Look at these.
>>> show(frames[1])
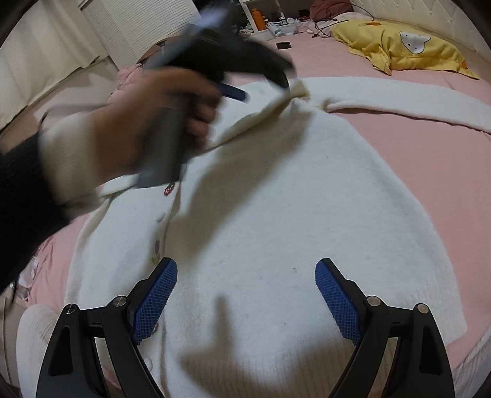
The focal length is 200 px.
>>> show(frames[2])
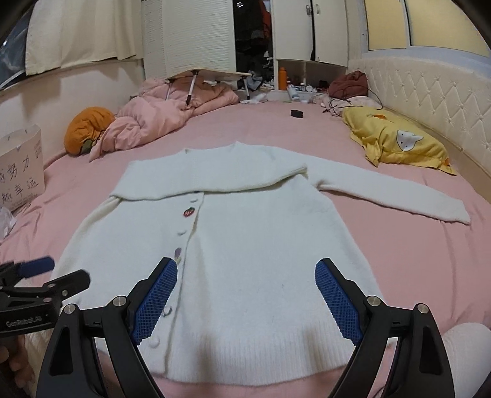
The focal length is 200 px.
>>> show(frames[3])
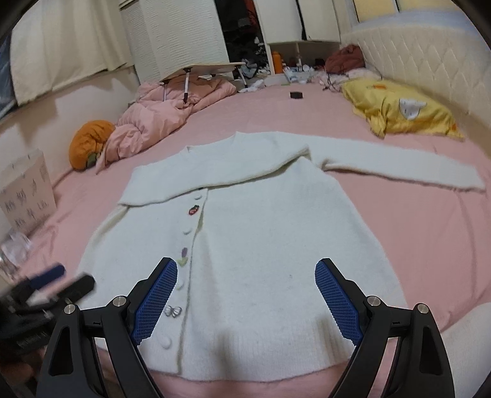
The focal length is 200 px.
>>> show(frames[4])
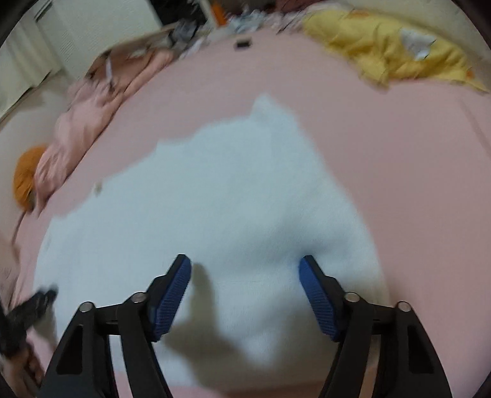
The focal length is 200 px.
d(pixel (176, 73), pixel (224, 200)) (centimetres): 75.4
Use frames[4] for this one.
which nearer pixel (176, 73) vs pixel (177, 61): pixel (176, 73)
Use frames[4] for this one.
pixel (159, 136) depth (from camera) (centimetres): 31.2
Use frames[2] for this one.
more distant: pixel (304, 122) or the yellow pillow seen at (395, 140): pixel (304, 122)
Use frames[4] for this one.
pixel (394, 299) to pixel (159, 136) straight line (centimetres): 38.1
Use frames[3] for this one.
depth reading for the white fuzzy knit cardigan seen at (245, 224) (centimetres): 28.5
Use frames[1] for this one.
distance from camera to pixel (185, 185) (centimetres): 25.9
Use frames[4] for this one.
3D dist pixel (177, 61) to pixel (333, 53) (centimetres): 94.3
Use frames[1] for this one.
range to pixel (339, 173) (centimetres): 16.6
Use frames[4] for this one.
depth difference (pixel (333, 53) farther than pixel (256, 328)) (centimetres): 26.3
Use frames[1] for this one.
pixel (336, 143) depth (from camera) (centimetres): 18.3
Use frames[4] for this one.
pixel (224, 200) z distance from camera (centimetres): 17.8
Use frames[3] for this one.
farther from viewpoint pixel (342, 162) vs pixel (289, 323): pixel (342, 162)
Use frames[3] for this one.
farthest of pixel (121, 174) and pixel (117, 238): pixel (121, 174)
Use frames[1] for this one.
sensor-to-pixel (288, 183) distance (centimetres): 18.8
